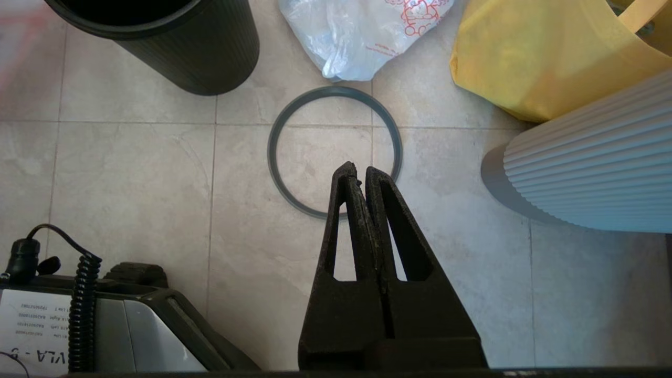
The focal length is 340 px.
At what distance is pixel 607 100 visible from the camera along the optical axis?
368 mm

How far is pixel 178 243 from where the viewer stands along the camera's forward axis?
63.1 cm

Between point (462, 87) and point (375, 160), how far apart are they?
21.3 cm

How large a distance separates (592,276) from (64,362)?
0.833 meters

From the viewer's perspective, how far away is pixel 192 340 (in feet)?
1.269

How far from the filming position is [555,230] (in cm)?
64.5

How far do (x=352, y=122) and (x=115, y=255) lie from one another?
0.513m

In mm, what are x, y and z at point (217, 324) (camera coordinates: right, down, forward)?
(-222, 248, 620)

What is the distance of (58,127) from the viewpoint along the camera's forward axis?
64.2 cm

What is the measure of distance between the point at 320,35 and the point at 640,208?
1.657 ft

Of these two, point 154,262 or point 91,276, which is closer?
point 91,276

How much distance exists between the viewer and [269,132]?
2.126ft

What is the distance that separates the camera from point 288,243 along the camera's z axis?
0.635 meters

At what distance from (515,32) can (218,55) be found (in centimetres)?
45.7

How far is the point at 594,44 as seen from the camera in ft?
1.219

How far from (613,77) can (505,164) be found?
190 millimetres

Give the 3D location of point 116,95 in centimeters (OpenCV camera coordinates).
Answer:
(-42.7, -18.3, 64.7)

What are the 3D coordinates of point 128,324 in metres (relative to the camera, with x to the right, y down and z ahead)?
(-0.236, 0.151, 0.378)

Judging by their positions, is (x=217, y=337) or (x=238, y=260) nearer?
(x=217, y=337)

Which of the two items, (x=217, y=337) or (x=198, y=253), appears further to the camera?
(x=198, y=253)

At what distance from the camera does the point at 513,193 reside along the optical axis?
1.891 ft
